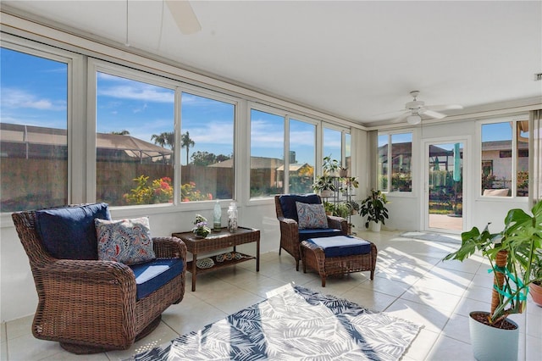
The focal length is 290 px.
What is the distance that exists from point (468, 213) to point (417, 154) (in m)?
1.52

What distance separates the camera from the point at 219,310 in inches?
101

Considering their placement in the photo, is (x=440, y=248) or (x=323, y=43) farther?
(x=440, y=248)

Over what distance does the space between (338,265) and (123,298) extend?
7.08ft

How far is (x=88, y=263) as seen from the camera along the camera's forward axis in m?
1.87

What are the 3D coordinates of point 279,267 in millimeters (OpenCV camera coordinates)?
(106, 1142, 3820)

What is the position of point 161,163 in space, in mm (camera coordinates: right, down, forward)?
(-1297, -195, 3434)

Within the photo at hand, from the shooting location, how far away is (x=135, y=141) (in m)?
3.23

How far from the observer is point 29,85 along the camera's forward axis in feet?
8.39

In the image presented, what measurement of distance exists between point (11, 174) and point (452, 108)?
504cm

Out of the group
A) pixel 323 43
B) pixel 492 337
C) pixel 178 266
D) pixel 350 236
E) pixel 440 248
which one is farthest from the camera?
pixel 440 248

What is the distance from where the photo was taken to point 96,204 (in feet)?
8.25

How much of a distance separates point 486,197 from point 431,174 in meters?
1.07

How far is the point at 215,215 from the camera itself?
142 inches

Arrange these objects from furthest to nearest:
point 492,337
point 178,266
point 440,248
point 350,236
1. point 440,248
2. point 350,236
3. point 178,266
4. point 492,337

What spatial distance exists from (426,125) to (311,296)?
16.0ft

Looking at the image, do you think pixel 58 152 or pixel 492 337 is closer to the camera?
pixel 492 337

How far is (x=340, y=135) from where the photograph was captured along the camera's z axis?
638 cm

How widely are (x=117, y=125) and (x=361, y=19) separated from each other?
8.55 ft

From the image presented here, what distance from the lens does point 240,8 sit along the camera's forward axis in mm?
2307

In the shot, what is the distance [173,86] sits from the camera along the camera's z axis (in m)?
3.53

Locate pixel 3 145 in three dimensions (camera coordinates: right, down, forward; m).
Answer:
(-2.24, -0.29, 2.43)
